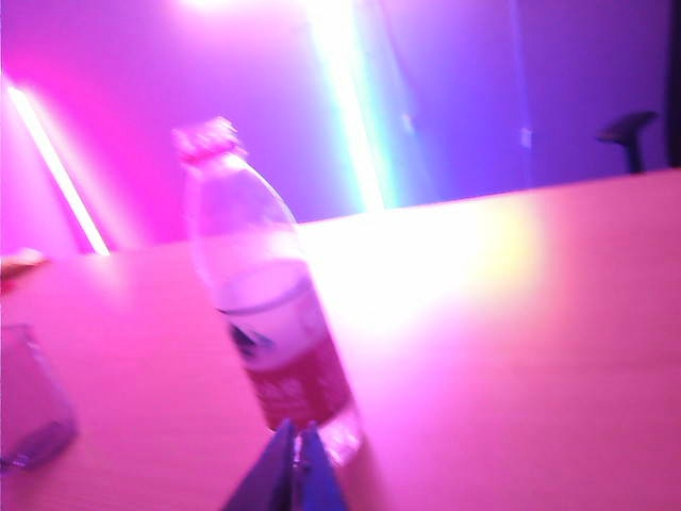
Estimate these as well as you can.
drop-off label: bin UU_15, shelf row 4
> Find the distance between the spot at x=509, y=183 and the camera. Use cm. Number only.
181.6
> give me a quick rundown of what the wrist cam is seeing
A clear plastic bottle with a red and white label is on a table, right in front of the gripper tips, and the image is a bit blurry. A clear container is partly in view at the left edge. Bright tube lights glow against a pink and purple background, and their glare reflects off the tabletop.
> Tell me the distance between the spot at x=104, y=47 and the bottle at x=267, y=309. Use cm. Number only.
218.1
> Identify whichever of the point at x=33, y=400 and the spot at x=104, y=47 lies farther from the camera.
spot at x=104, y=47
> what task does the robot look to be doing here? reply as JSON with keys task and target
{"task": "probably reaching to grasp a bottle", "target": "clear plastic bottle with red and white label"}
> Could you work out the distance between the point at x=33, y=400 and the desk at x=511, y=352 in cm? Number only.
39.1
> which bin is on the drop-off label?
UU_15
